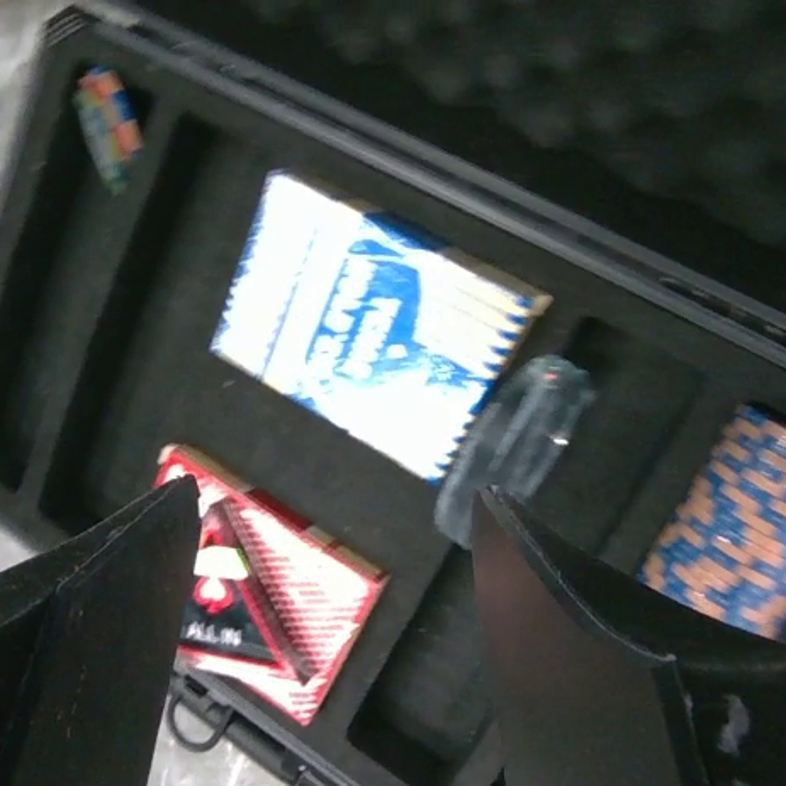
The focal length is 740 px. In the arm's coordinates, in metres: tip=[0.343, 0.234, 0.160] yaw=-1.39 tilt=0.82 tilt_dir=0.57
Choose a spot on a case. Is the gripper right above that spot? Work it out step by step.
Case: pixel (84, 382)
Going straight down, the gripper lands at: (449, 432)
Error right in the image ≈ -0.153 m
Error up in the image ≈ 0.010 m
Image right, in the arm's axes = (cos(yaw), sin(yaw)) = (cos(-1.39), sin(-1.39)) = (0.180, -0.984)
Image up, in the arm's axes = (-sin(yaw), cos(yaw)) = (0.984, 0.180)
Move = error right × image right + error up × image up = -0.153 × (0.180, -0.984) + 0.010 × (0.984, 0.180) = (-0.018, 0.152) m
New position = tip + move = (0.343, 0.234) + (-0.018, 0.152) = (0.325, 0.386) m
Length of the move = √((-0.018)² + 0.152²) = 0.153 m
Lined up (within 0.02 m)? 0.153 ≥ 0.02, so no
